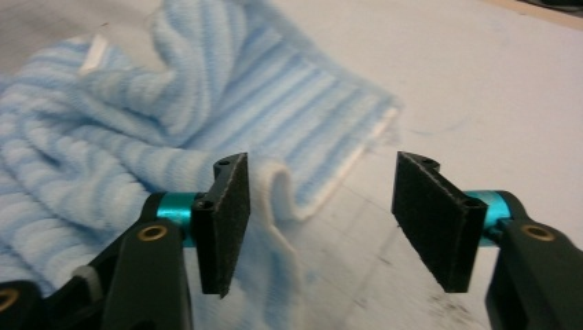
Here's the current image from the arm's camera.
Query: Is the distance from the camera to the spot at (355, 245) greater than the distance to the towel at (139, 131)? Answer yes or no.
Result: no
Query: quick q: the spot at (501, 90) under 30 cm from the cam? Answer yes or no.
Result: yes
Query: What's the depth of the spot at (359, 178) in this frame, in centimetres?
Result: about 16.8 cm
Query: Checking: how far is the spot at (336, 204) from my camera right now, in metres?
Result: about 0.158 m
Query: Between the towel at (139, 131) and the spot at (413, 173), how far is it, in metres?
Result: about 0.146 m
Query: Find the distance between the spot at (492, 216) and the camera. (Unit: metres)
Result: about 0.073 m
